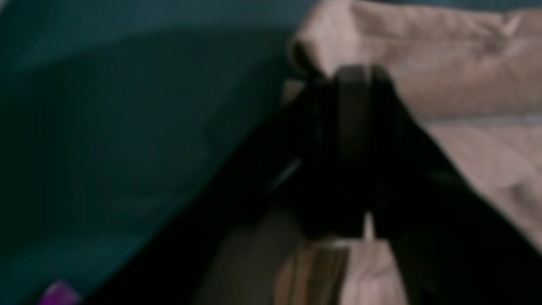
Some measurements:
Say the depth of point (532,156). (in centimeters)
14.9cm.
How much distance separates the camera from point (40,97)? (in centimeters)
14.7cm.
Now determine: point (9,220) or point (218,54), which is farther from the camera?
Point (9,220).
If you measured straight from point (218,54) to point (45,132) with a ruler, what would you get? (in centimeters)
6.3cm.
